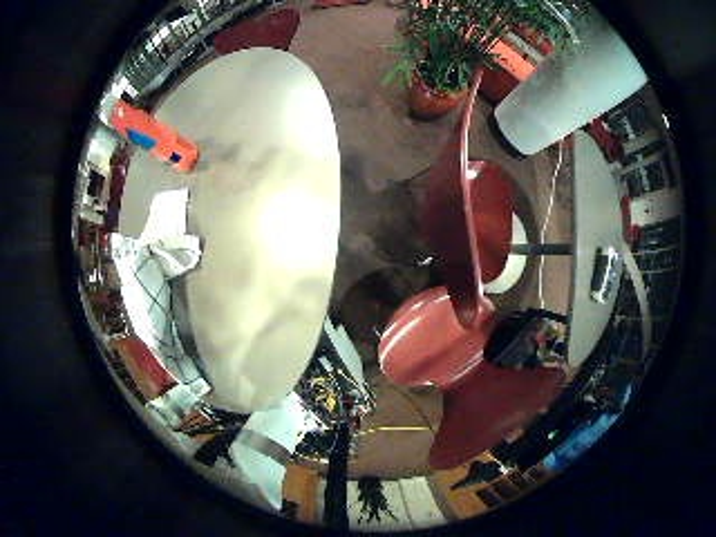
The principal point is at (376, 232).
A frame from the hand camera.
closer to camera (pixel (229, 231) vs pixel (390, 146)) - pixel (229, 231)
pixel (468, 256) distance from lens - 7 in
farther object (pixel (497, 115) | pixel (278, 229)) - pixel (497, 115)
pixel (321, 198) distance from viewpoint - 8 in
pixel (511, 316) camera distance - 33 in
